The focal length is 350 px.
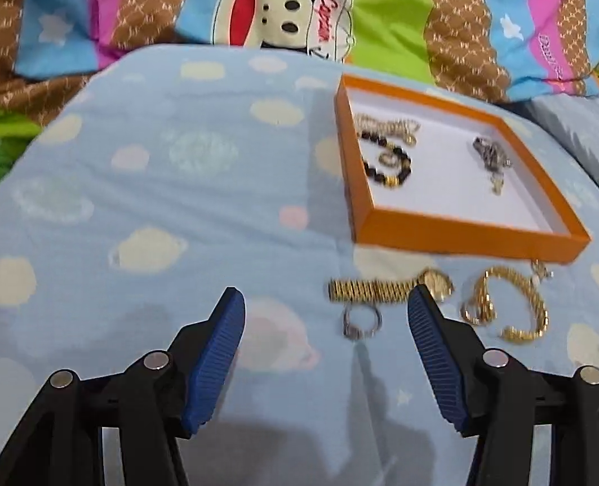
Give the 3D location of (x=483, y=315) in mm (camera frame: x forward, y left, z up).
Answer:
(190, -111, -48)

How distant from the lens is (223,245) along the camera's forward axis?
0.650 ft

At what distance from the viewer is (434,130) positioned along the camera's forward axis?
1.127 ft

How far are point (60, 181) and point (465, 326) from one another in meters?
0.25

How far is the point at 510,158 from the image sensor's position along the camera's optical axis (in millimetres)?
332

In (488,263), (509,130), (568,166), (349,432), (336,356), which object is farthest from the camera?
(568,166)

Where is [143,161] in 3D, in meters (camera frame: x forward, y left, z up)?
(0.230, 0.114, 0.056)

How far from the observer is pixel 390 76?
43.8 centimetres

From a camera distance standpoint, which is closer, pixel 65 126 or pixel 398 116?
pixel 65 126

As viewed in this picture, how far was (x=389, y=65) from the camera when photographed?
481mm

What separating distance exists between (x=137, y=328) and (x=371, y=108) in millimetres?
310

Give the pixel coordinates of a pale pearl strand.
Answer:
[389,128]

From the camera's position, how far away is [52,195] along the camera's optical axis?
19.3 centimetres

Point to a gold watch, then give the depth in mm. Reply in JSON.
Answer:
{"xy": [389, 289], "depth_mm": 196}

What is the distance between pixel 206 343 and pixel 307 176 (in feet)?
0.60

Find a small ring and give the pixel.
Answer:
(362, 321)

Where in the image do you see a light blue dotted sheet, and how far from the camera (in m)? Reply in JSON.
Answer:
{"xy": [167, 201], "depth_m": 0.211}

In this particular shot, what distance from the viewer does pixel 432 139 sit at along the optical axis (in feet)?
1.08

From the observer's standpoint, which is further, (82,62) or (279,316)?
(82,62)

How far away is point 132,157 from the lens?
23.0cm

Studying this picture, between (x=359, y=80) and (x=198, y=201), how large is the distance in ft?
0.73

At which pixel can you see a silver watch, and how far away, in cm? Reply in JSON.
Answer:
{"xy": [489, 152], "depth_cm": 31.8}

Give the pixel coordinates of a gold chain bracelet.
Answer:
(507, 306)
